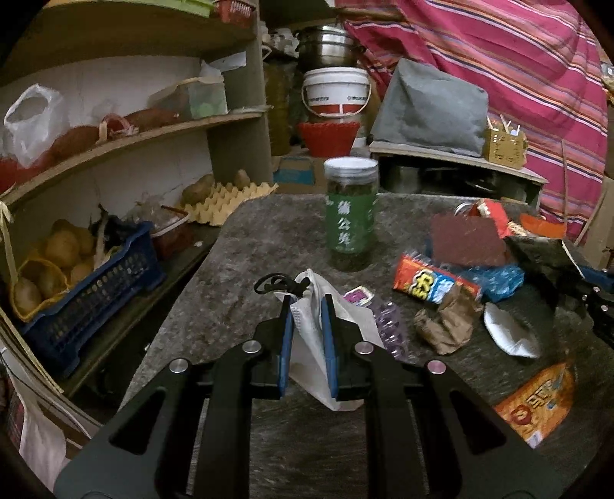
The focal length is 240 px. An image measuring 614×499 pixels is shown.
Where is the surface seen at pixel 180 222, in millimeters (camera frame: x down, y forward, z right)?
(-49, 485, -288)

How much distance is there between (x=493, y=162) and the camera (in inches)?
25.52

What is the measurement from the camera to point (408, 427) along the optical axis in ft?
0.129

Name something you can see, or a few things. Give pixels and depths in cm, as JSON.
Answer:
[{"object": "white face mask", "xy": [311, 334], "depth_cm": 10.5}, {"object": "counter", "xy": [238, 246], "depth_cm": 34.7}]

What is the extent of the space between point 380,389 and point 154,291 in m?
0.483

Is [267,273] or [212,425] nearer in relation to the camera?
[212,425]

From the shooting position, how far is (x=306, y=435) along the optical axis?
12.4 cm

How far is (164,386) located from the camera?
4.9 cm

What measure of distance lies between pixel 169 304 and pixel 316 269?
33.8 cm

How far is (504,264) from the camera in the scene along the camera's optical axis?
180 millimetres

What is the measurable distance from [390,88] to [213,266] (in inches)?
37.72

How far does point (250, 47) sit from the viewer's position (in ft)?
1.874

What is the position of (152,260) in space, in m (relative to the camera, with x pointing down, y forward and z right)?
(0.033, 0.398, -0.306)

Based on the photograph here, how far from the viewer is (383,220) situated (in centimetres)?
38.9

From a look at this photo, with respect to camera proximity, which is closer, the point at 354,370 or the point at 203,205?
the point at 354,370

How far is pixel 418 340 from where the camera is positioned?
0.614ft

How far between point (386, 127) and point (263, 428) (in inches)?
41.92

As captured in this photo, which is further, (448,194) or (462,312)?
(448,194)
